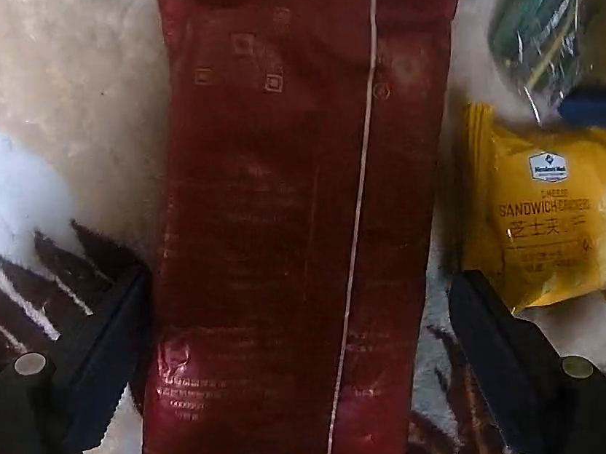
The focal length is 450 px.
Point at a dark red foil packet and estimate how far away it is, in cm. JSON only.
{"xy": [306, 73], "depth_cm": 9.7}
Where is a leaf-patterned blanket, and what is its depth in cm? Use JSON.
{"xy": [2, 60], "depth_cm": 10.1}
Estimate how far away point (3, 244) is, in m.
0.10
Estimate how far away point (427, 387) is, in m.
0.13
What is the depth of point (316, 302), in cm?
10.0
